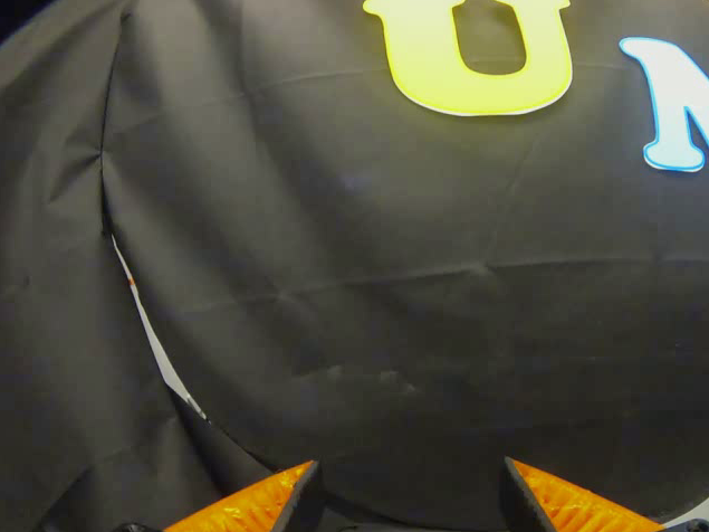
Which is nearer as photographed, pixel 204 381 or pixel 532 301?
pixel 532 301

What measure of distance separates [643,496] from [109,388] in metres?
1.191

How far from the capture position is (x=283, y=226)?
57.9cm

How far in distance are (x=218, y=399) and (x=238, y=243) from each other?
0.353 metres

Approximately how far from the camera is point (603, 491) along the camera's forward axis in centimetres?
52.7

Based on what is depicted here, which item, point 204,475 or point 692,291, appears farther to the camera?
point 204,475

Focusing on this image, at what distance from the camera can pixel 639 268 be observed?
47.7 cm

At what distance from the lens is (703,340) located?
433mm

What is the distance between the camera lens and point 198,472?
1.882ft

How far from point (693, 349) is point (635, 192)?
359 mm

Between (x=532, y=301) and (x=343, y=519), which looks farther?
(x=343, y=519)

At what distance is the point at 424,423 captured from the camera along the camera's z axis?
0.596 m

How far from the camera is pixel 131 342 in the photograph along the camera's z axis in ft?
1.790

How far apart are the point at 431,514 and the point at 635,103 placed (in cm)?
103.5

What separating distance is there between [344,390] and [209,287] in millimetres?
313

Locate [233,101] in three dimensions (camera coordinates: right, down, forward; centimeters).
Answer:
(-20.6, -31.4, 51.9)

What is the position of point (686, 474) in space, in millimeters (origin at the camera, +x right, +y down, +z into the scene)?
(779, 537, 450)

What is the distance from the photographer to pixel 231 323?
0.604 m

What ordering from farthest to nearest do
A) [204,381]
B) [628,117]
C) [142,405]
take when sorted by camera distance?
[204,381] → [142,405] → [628,117]

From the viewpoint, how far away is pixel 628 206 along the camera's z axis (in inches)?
18.37

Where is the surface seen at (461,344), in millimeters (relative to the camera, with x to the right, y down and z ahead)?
(178, 149, 578)

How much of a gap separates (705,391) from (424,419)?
59.9 centimetres

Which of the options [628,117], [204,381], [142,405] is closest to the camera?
[628,117]
